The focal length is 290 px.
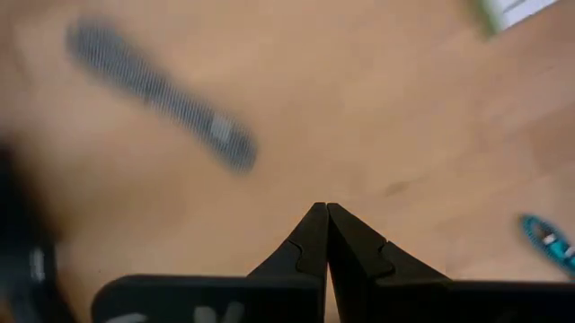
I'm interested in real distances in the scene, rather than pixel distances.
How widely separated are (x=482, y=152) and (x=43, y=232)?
0.363m

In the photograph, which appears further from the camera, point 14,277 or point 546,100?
point 546,100

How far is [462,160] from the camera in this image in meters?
0.245

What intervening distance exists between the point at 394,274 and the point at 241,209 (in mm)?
191

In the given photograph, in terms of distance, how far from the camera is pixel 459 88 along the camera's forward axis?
239 millimetres

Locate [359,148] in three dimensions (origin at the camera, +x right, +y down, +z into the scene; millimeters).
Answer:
(57, -13, 239)

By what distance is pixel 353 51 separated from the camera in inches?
9.10

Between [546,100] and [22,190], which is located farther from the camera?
[546,100]

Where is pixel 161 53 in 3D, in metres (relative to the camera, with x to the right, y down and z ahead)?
(-0.099, -0.086, 0.222)

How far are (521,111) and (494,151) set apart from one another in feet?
0.131

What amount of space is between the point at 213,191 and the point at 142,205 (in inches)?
2.28

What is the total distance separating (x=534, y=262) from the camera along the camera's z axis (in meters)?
0.258

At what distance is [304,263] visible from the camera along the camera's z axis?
0.203ft

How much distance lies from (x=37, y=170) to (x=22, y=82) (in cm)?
6.7

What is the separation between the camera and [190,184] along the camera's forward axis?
23.3cm

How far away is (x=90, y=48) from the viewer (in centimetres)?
21.8

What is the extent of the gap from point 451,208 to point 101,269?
297 millimetres

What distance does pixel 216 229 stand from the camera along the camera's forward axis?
23.8 centimetres

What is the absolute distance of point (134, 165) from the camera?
22.9cm

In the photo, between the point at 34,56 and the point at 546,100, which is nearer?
the point at 34,56

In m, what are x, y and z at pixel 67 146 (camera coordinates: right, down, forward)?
(-0.173, -0.014, 0.224)
